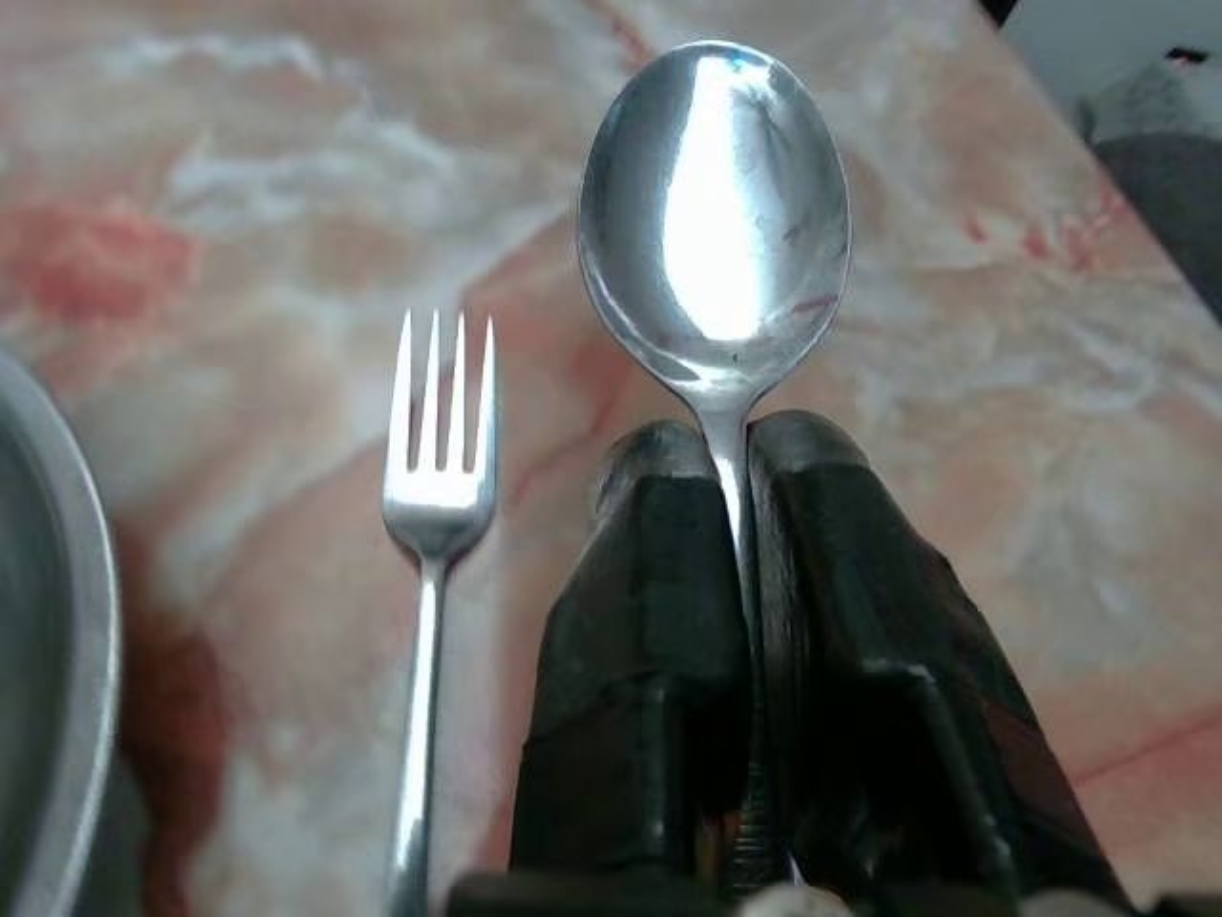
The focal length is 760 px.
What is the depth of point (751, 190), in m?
0.115
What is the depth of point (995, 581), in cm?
17.6
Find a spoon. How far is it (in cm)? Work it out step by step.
Location: (716, 203)
Edge pixels: (591, 295), (809, 353)
Span in pixels = sqrt((809 - 591)^2 + (353 - 295)^2) = 226 px
Real span ≈ 3.4 cm
Distance from the camera = focal length * real span / span in pixels = 760 * 3.4 / 226 = 11.4 cm
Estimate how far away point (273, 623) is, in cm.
14.1
